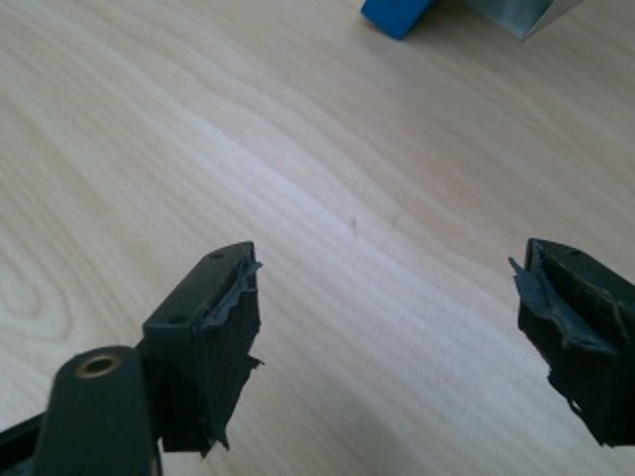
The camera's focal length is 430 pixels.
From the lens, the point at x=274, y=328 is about 155mm away.
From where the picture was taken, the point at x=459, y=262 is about 175mm away.
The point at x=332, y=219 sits 180mm from the camera.
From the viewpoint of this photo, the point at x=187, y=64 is 217mm away.
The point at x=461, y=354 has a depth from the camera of 155mm.
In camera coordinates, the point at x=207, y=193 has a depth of 181mm.
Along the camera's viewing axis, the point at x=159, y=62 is 216mm out.
